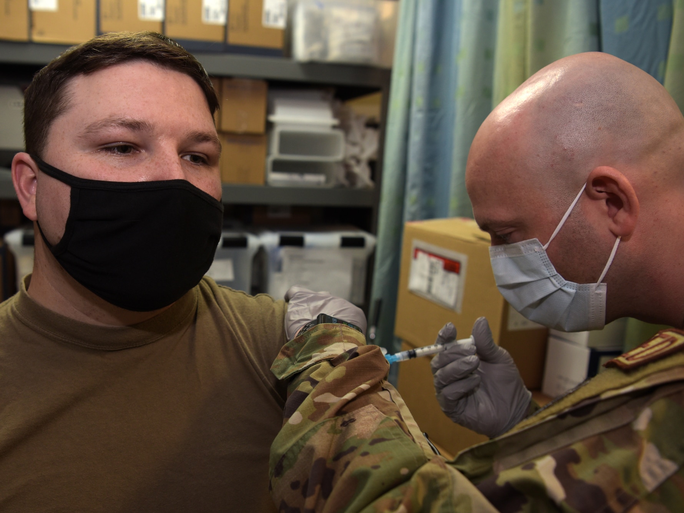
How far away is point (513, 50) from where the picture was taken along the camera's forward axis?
1.61 meters

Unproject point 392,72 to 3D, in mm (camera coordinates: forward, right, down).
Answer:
(2351, 226, -829)

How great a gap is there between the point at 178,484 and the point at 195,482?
3cm

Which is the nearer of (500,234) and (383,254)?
(500,234)

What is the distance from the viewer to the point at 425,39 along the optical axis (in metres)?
2.04

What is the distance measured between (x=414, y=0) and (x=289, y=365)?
1.85m

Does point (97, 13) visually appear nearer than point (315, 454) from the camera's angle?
No

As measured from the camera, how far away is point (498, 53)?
1.68 meters

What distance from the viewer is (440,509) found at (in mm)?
574

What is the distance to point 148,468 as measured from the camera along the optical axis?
0.83m

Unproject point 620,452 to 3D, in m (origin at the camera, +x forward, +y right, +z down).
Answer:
(0.56, 0.30, 0.21)

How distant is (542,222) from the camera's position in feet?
2.98

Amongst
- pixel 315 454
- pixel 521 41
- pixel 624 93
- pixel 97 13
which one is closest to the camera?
pixel 315 454

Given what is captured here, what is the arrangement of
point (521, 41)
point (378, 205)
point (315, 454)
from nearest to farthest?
point (315, 454) → point (521, 41) → point (378, 205)

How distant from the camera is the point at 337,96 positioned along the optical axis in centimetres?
286

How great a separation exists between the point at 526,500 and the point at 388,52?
2196 mm

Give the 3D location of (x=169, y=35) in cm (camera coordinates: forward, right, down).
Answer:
(208, -68, -87)

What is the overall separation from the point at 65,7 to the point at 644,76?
6.54ft

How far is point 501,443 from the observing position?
64cm

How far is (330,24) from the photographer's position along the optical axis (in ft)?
7.16

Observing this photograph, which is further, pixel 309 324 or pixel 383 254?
pixel 383 254

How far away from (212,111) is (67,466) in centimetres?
64

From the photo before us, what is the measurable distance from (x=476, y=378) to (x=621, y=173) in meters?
0.56
